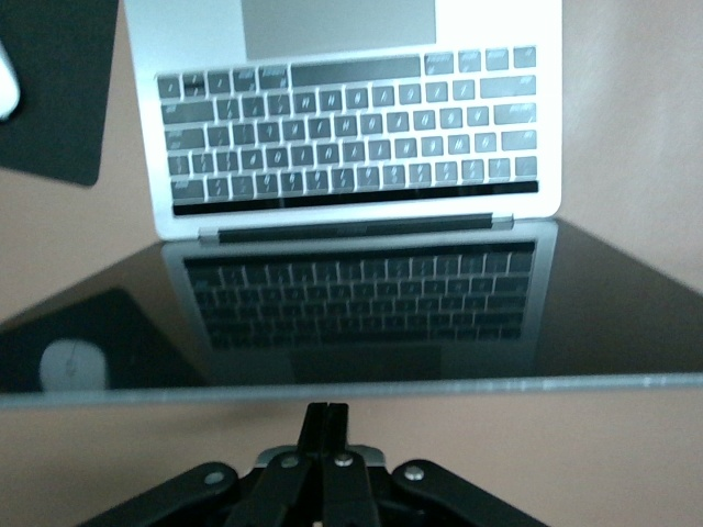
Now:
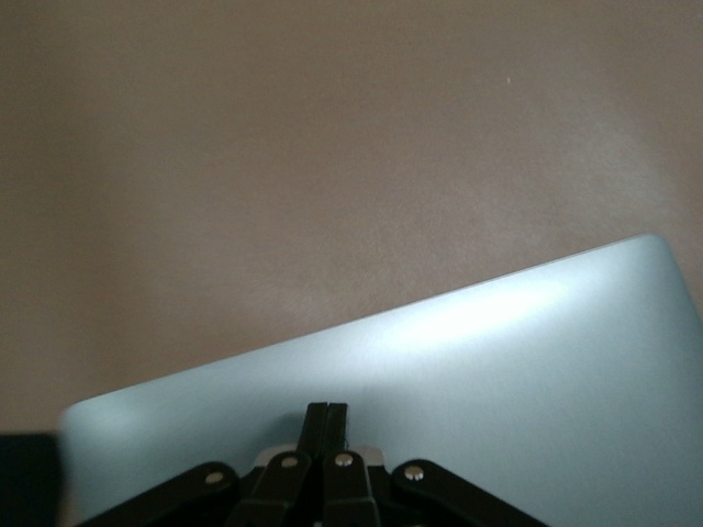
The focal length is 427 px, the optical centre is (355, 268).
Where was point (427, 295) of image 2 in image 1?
out of view
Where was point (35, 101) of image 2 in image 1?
out of view
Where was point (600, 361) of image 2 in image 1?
out of view
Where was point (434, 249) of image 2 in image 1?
out of view
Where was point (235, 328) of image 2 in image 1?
out of view
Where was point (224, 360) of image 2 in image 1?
out of view
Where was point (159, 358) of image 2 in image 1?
out of view
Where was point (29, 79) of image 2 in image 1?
out of view
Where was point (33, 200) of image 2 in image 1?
out of view
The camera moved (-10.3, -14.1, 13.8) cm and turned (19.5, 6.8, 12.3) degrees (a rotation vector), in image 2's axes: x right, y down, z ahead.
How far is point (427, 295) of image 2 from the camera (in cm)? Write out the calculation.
In image 1: out of view, so can't triangulate
Estimated depth ≈ 21.0 cm
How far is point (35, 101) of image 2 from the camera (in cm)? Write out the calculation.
In image 1: out of view, so can't triangulate
Estimated depth ≈ 22.0 cm
